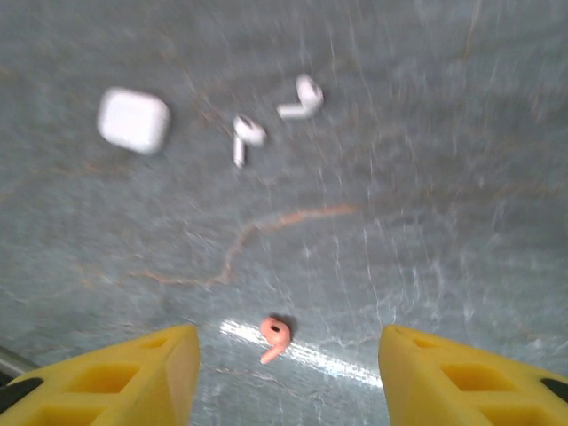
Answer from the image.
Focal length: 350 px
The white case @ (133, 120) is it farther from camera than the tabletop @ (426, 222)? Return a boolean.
True

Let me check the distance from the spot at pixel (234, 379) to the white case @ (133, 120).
0.207 m

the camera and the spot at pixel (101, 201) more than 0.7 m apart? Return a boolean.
False

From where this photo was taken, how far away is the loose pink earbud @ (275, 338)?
0.224 m

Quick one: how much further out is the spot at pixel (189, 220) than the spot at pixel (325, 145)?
0.035 m

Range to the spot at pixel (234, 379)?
0.244 m

